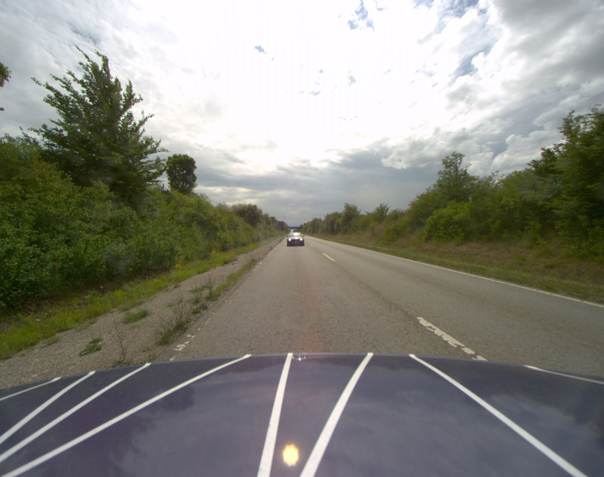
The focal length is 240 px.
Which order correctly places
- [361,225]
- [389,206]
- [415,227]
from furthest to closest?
[361,225] → [389,206] → [415,227]

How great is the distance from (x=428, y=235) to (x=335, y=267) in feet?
38.1

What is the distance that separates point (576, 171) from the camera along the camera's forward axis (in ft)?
31.0

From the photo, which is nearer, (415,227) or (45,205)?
(45,205)

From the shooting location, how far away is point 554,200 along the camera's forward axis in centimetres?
1099

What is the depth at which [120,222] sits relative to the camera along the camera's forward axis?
8619 mm

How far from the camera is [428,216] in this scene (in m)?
21.7

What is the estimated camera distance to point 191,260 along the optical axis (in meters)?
12.2

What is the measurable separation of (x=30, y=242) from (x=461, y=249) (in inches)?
723

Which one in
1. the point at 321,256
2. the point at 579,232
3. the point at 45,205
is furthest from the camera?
the point at 321,256

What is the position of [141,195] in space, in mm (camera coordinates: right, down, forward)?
(-9169, -2423, 13021)

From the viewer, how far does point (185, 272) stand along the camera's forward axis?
1008cm

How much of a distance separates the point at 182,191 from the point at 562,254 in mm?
24537

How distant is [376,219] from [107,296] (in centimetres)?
3546

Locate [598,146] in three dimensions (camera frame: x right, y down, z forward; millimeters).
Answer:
(10907, -3389, 9271)

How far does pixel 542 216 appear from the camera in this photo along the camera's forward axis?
451 inches

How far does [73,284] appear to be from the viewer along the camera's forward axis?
6082mm

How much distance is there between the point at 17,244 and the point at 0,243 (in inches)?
22.3

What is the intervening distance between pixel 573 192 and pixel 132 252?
52.8ft

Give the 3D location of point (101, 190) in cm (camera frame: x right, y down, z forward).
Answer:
(-743, -177, 836)

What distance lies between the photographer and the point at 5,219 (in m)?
5.10

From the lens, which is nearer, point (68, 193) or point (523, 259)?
point (68, 193)
